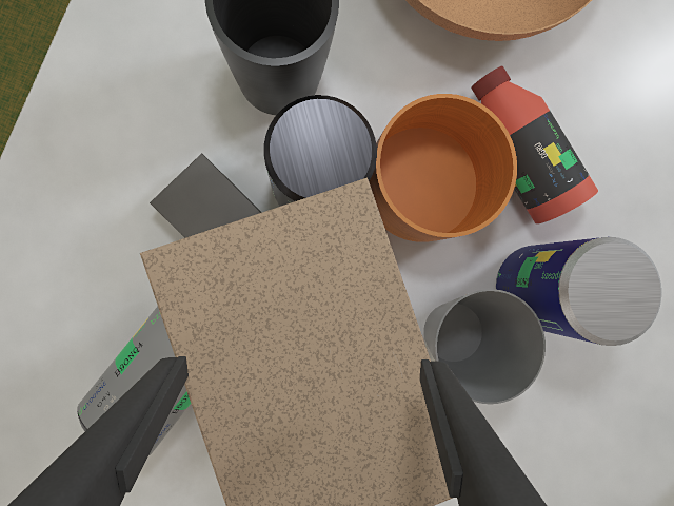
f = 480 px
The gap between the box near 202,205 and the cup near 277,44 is 59 millimetres.
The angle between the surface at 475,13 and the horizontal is 25 deg.
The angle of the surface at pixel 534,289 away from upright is 0 deg.
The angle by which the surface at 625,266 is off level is 0 deg.
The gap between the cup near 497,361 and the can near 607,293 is 8 millimetres.
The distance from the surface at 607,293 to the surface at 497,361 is 102 millimetres.
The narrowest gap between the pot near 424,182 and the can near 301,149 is 5 millimetres.
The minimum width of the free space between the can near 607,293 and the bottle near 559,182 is 17 millimetres.
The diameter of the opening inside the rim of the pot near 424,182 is 100 millimetres.
